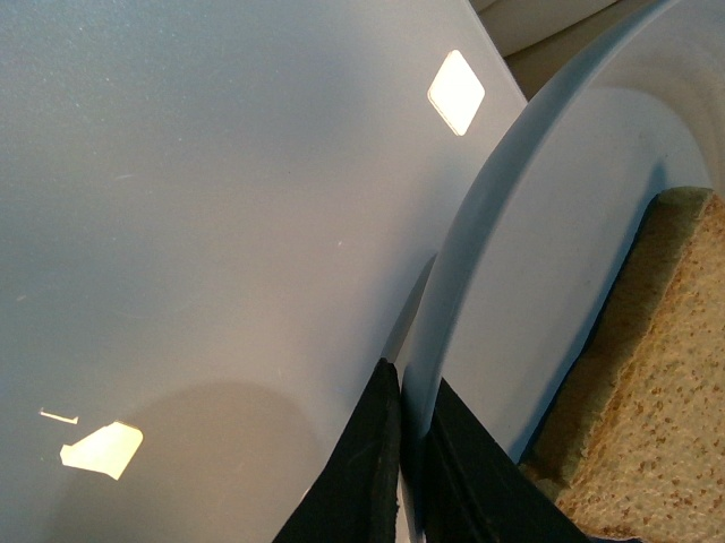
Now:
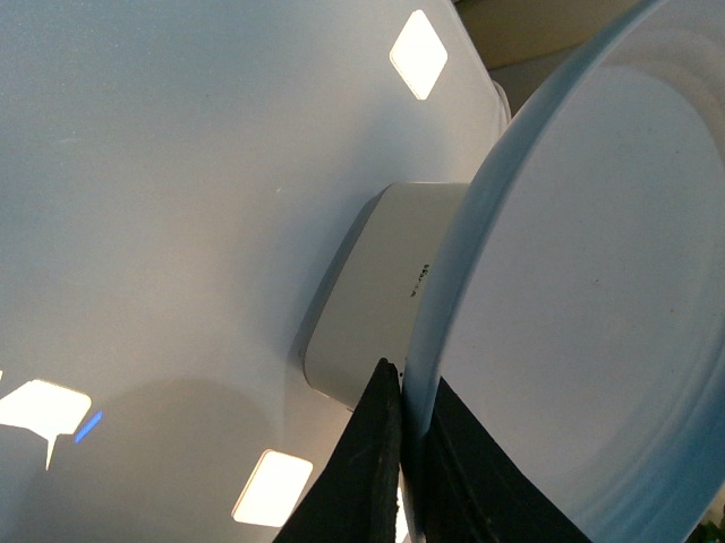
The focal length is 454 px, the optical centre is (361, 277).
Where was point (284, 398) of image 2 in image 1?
hidden
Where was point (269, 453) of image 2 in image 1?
hidden
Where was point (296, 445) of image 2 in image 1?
hidden
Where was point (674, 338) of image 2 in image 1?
out of view
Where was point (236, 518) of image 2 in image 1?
out of view
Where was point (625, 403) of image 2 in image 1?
out of view
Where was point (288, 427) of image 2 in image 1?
hidden
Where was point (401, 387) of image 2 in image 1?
on the gripper
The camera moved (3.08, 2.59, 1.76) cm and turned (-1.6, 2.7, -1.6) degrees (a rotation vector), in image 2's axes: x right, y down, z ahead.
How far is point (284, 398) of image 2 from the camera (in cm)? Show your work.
Match in image 1: hidden, so can't triangulate
Estimated depth: about 45.6 cm
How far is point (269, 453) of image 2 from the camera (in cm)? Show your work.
Match in image 1: hidden, so can't triangulate
Estimated depth: about 45.1 cm
